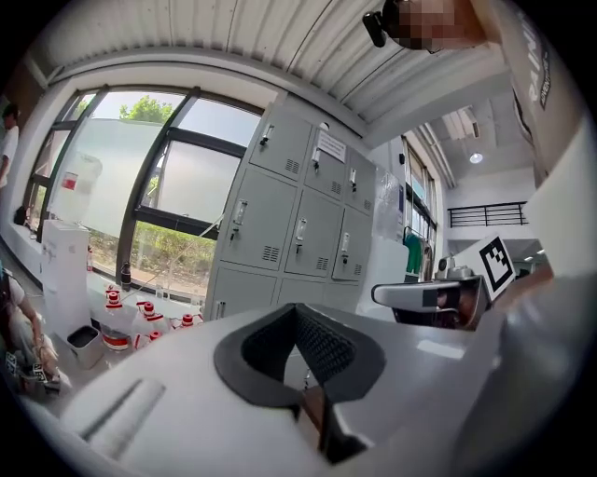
[INFO] measured distance the surface at x=328, y=251 to the surface at x=203, y=278: 1092 mm
[INFO] the surface at x=238, y=281 distance from the surface at x=312, y=211: 495 mm
[INFO] the surface at x=238, y=281 vs the surface at x=312, y=211 farther: the surface at x=312, y=211
[INFO] distance from the surface at x=272, y=132 to the surface at x=331, y=224: 587 mm
[INFO] depth to the surface at x=328, y=251: 763 mm
[INFO] depth reading for the surface at x=210, y=202: 1148 mm
[INFO] the surface at x=272, y=132 observed depth: 629 mm
